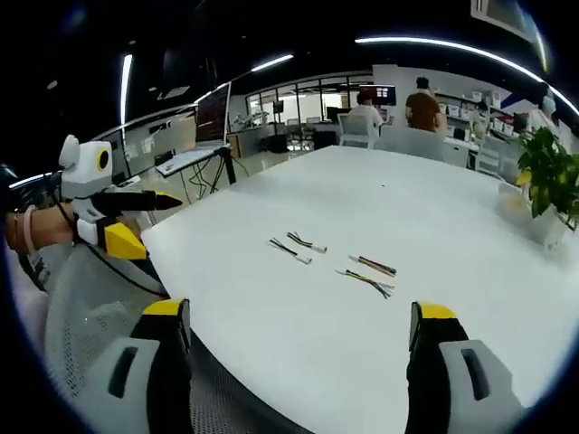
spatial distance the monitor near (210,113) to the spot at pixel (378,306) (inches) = 33
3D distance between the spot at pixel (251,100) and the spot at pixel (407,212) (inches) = 271
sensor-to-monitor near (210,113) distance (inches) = 26
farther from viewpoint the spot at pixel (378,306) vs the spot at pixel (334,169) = spot at pixel (334,169)
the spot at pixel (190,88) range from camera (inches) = 158
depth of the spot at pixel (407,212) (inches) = 16
